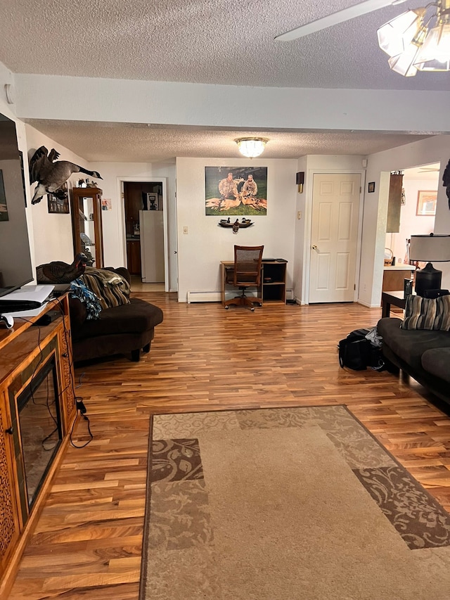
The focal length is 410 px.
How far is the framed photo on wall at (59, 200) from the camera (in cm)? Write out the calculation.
Opposite edges: (64, 183), (64, 214)
Actual size ~ 36.2 cm
Size in the image = 214 - 183 = 31 px
Distance from the camera = focal length * actual size / size in the image = 410 * 36.2 / 31 = 478.8 cm
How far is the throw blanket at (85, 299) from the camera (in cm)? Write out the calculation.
Opposite edges: (72, 281), (99, 317)
Actual size ~ 38.7 cm
Size in the image = sqrt((99 - 72)**2 + (317 - 281)**2) = 45 px
Distance from the camera = focal length * actual size / size in the image = 410 * 38.7 / 45 = 352.6 cm
